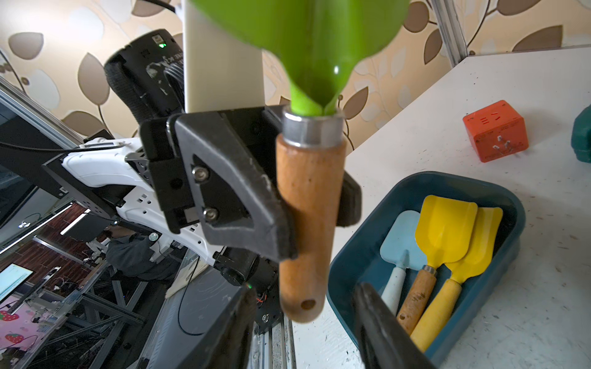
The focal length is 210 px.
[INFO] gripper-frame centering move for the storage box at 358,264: right: 9.3 cm and down: 18.0 cm
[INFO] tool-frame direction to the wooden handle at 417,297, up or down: down
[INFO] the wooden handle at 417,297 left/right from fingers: right: 14.4 cm
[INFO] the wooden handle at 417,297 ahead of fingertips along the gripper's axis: 10.8 cm
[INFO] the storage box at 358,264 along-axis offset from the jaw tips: 18.6 cm
